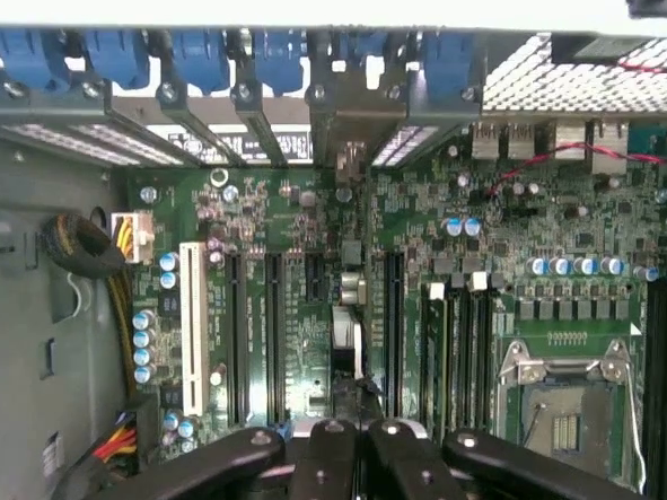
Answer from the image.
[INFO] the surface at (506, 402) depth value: 9.3 in
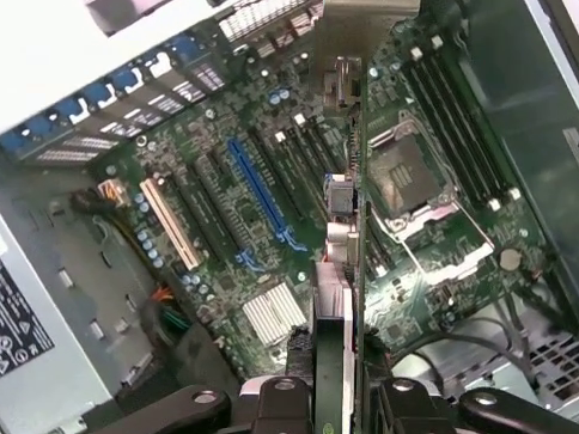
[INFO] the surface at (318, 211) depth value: 16.4 in
